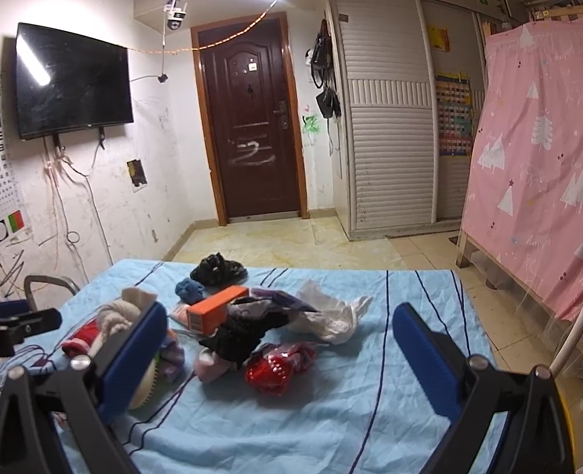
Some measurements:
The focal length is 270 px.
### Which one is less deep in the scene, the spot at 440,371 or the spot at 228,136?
The spot at 440,371

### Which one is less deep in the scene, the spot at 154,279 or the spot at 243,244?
The spot at 154,279

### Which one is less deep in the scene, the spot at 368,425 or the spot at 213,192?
The spot at 368,425

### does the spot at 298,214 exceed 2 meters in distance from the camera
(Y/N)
Y

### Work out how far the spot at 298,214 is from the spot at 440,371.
2.68 meters

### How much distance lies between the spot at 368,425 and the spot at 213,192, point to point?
2.62 meters

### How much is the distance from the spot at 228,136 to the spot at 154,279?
2.31 meters

